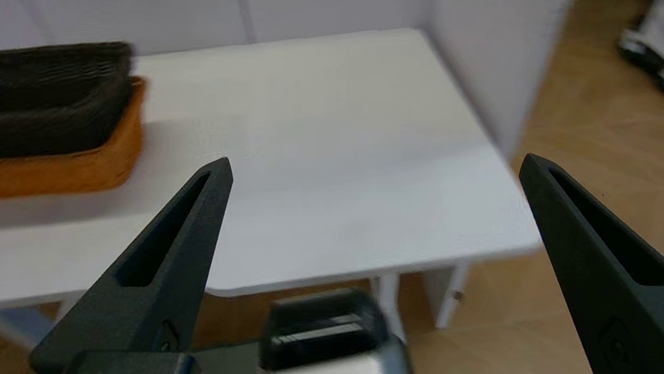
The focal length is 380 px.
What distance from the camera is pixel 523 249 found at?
457 mm

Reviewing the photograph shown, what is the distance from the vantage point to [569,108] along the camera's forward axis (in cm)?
138.4

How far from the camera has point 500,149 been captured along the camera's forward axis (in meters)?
0.602

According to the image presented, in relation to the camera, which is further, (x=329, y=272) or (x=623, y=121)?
(x=623, y=121)

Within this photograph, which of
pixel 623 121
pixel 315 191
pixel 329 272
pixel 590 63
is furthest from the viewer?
pixel 590 63

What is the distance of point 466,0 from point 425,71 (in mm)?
145

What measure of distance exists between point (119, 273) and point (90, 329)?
1.5cm

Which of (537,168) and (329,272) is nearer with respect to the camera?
(537,168)

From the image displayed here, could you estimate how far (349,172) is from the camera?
56.4 centimetres

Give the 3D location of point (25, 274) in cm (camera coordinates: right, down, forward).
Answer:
(-37.7, 10.8, 47.2)

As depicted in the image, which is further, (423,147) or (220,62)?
(220,62)

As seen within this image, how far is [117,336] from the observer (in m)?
0.067

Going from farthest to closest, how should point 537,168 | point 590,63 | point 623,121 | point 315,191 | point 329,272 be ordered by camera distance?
point 590,63 > point 623,121 > point 315,191 > point 329,272 > point 537,168

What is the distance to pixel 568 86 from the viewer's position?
1.479 metres

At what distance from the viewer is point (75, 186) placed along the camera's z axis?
1.770ft

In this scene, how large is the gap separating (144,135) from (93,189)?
141 mm

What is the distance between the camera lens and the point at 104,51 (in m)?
0.567

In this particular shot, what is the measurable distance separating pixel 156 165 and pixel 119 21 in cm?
39.6

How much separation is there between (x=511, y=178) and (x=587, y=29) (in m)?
1.784

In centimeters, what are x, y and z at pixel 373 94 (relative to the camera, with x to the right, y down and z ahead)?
(7.7, -17.2, 70.4)

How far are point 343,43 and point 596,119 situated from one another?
3.402 feet

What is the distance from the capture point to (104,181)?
21.09 inches

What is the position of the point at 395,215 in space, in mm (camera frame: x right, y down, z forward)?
(84, 37, 502)
